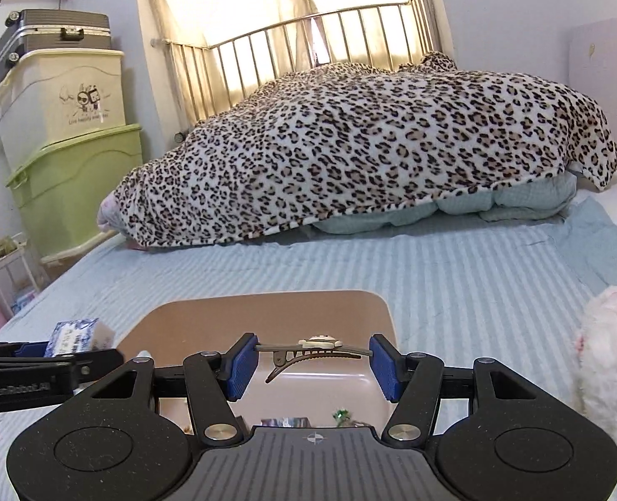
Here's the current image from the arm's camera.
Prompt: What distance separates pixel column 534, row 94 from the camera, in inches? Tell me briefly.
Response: Its depth is about 18.8 inches.

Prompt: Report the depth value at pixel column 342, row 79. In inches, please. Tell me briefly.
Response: I'd say 29.6 inches.

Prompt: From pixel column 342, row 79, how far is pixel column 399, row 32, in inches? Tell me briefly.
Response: I get 47.1 inches.

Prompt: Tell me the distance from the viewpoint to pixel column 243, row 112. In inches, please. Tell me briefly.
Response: About 34.5 inches from the camera.

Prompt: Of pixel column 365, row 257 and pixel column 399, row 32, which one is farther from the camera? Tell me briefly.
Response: Pixel column 399, row 32.

